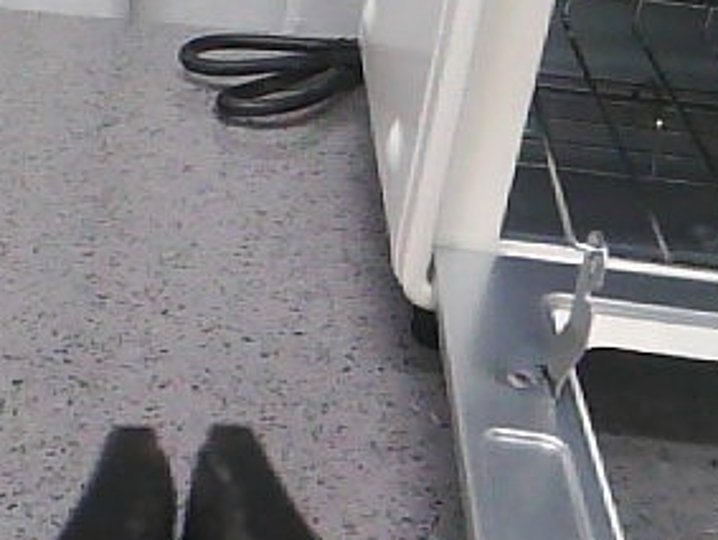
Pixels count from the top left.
Ranking the point at column 8, row 247 and the point at column 531, row 318 by depth, the farther comes out as the point at column 8, row 247.
Depth comparison of the point at column 488, row 429 and the point at column 19, row 26: the farther is the point at column 19, row 26.
The point at column 117, row 193 has a depth from the camera of forty-five centimetres.
The straight-line distance between the point at column 8, row 247 and the point at column 686, row 302 is twenty-one centimetres.
From where the picture was taken, the point at column 686, row 302 is about thirty-six centimetres away.
The Euclidean distance from the point at column 678, row 434 to the point at column 19, row 26 measures thirty-six centimetres.
The camera's distance to the point at column 678, row 434 comes out to thirty-seven centimetres.
